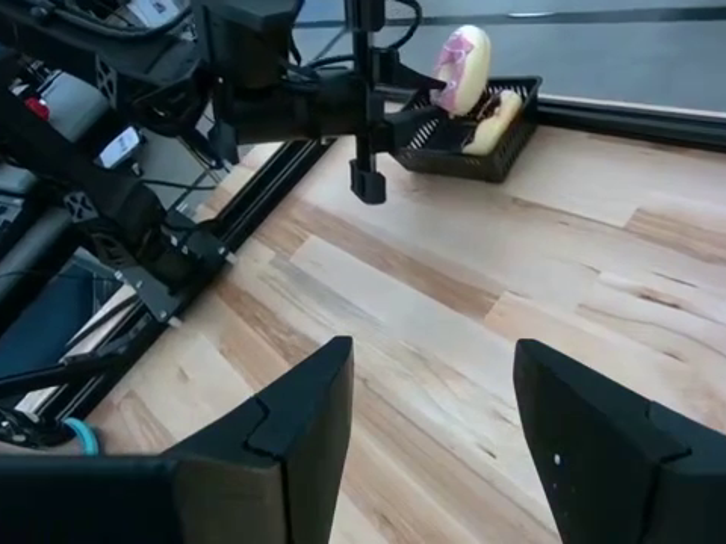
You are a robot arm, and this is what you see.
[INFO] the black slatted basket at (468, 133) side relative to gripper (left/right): right
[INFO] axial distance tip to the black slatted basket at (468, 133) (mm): 424
